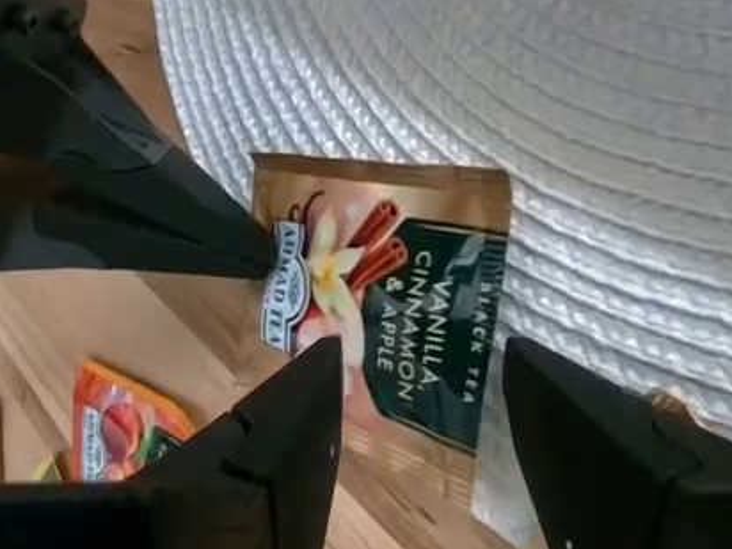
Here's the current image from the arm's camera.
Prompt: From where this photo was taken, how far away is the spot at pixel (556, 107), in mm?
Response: approximately 107 millimeters

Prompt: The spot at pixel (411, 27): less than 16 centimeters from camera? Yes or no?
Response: yes

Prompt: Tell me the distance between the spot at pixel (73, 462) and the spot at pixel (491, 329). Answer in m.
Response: approximately 0.189 meters

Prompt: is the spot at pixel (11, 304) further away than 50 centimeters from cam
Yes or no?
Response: no

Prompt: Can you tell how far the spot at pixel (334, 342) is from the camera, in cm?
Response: approximately 10.3 centimeters

